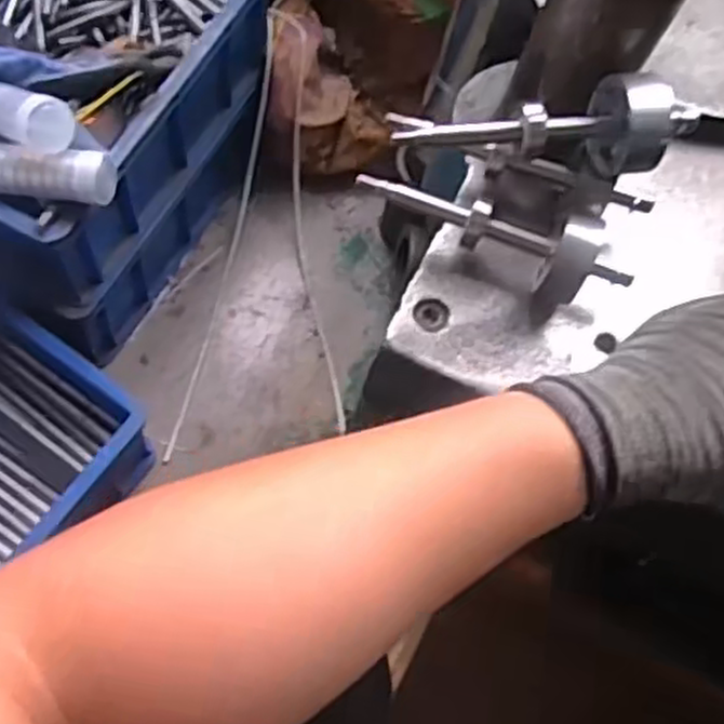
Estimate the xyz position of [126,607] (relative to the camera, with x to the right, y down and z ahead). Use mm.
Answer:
(-79, 81, 263)

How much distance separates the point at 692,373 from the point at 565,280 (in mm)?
124

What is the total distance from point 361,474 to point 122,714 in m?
0.119

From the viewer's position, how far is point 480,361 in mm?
476

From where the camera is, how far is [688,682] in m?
0.771

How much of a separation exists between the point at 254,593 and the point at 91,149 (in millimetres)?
495

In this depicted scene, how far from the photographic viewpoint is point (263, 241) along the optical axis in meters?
0.993

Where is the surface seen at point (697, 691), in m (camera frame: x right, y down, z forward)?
(0.288, 0.287, 0.767)

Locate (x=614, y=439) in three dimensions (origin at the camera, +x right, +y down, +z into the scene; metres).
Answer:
(0.096, 0.029, 0.333)

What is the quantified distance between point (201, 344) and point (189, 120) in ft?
0.877

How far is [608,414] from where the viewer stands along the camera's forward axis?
1.104 feet

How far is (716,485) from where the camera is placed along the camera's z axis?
13.70 inches

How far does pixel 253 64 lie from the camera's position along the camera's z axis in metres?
0.889

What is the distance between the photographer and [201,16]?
83.1 centimetres

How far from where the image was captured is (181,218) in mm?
923

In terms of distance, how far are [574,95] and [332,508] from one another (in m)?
0.301

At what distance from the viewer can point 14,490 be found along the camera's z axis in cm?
82.5
